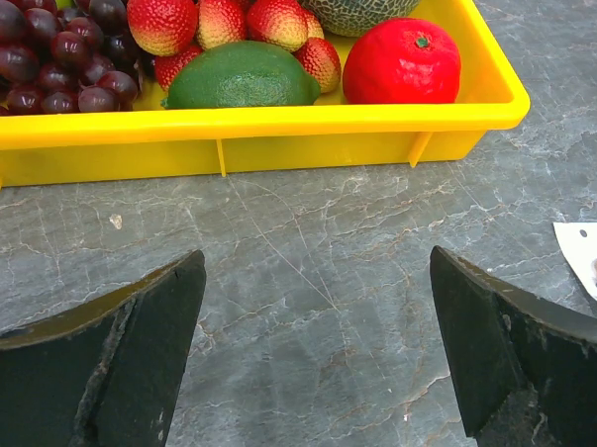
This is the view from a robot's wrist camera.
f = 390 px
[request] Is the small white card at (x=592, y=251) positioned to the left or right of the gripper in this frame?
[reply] Right
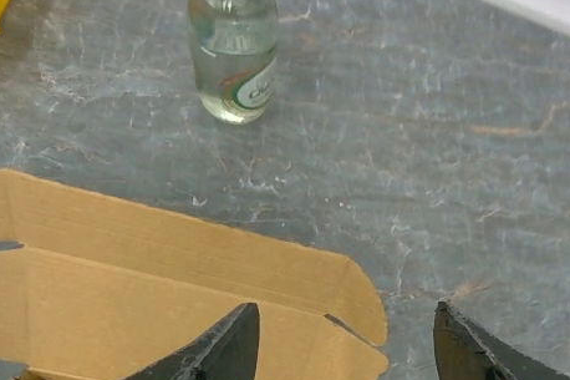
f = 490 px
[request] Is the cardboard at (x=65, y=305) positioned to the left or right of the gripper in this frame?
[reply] Left
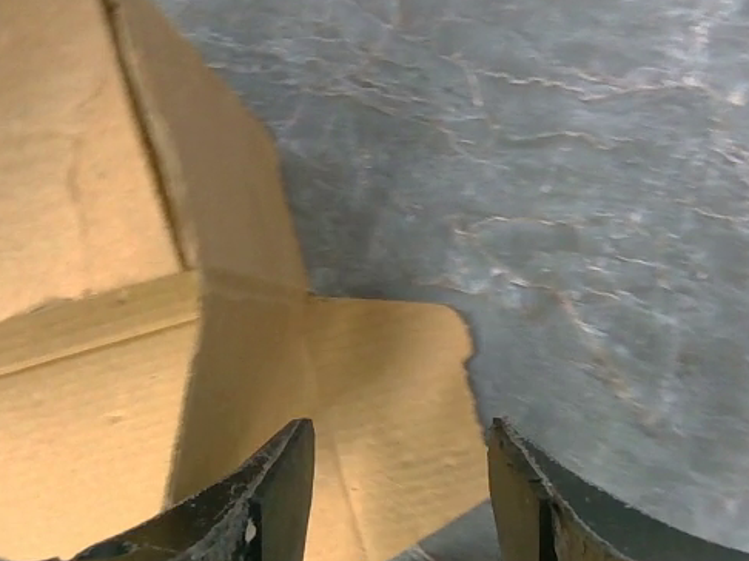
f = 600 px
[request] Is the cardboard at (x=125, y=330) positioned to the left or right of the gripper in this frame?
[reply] Left
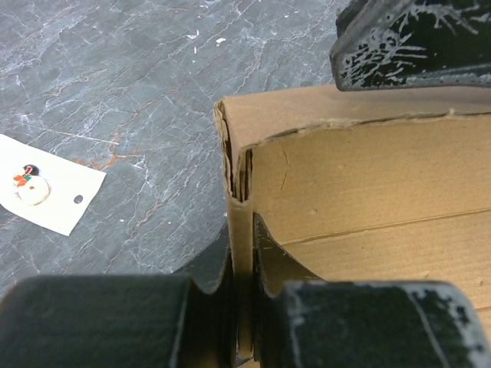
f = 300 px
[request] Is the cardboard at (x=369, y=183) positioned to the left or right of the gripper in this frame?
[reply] Right
